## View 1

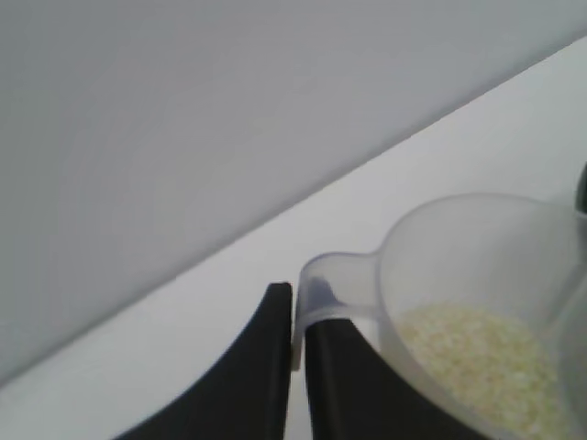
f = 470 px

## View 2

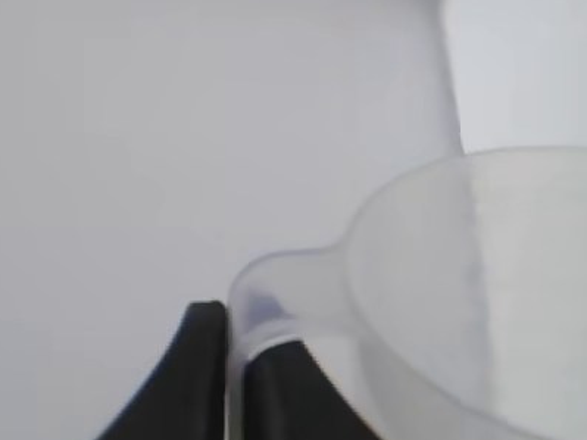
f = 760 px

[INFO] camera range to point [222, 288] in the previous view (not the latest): 0.371 m
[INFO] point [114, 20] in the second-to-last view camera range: 0.311 m
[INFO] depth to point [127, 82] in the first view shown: 0.328 m
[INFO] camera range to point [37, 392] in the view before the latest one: 0.362 m
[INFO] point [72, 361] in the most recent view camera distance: 0.473 m
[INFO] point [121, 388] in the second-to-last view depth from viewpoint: 0.329 m
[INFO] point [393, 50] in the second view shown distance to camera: 0.695 m
